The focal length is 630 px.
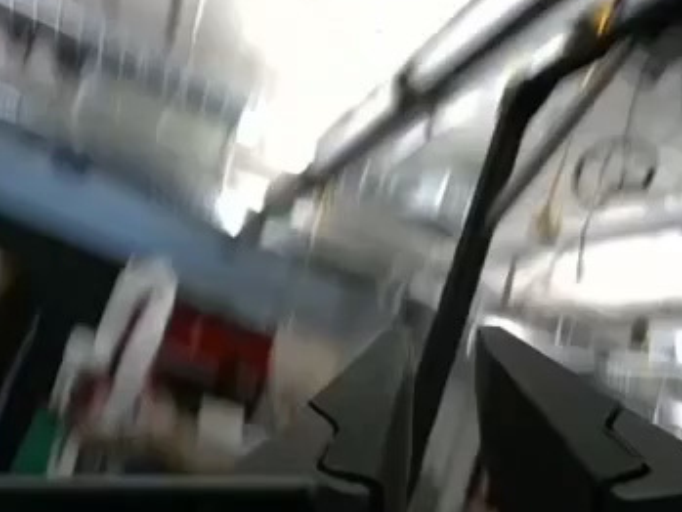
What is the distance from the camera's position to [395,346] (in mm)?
95

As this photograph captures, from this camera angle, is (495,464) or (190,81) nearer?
(495,464)

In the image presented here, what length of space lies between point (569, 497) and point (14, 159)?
437.1 centimetres

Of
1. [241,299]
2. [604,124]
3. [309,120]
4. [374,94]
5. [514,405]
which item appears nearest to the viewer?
[514,405]

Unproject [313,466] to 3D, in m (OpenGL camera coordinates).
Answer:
(-0.003, -0.020, -0.061)

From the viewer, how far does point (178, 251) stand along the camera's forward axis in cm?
397.5

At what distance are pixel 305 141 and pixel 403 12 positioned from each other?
1.136 metres

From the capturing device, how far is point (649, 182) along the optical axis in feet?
8.508

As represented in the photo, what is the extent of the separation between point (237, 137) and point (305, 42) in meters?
0.979

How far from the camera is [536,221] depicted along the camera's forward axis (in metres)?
3.080

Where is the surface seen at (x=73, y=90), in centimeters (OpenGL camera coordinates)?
(-153.6, 95.4, -377.2)

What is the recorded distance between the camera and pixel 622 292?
3.214 m

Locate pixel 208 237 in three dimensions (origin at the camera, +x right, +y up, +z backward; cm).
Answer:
(-82.0, 11.6, -404.1)

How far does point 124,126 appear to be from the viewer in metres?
3.855

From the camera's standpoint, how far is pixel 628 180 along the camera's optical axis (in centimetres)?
265.0

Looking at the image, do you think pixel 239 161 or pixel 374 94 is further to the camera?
pixel 239 161

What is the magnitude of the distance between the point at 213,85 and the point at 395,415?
3.454m

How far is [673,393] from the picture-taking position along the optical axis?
10.675ft

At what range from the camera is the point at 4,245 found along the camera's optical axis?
12.342 feet

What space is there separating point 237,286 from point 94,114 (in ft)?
4.316

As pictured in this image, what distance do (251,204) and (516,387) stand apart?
3.964 meters

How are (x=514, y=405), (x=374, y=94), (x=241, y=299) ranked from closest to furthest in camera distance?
1. (x=514, y=405)
2. (x=374, y=94)
3. (x=241, y=299)

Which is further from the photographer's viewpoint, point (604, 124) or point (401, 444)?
point (604, 124)
